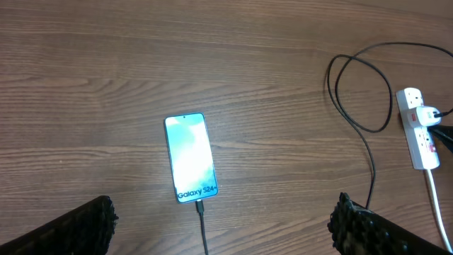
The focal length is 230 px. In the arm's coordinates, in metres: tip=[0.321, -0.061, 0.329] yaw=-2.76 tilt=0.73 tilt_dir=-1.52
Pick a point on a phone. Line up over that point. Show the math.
Phone: at (186, 130)
Going straight down, the gripper lands at: (172, 187)
Gap right in the picture ≈ 0.019 m
Gap up in the picture ≈ 0.103 m
Picture right, in the arm's axes = (cos(yaw), sin(yaw)) = (cos(-2.76), sin(-2.76)) = (-0.928, -0.372)
Picture up, in the arm's axes = (-sin(yaw), cos(yaw)) = (0.372, -0.928)
Move = gap right × picture right + gap up × picture up = 0.019 × (-0.928, -0.372) + 0.103 × (0.372, -0.928) = (0.021, -0.103) m
New position = tip + move = (0.321, -0.061) + (0.021, -0.103) = (0.342, -0.164) m
Distance to move = √(0.021² + (-0.103)²) = 0.105 m
Lined up to begin with (within 0.02 m)? 0.105 ≥ 0.02, so no
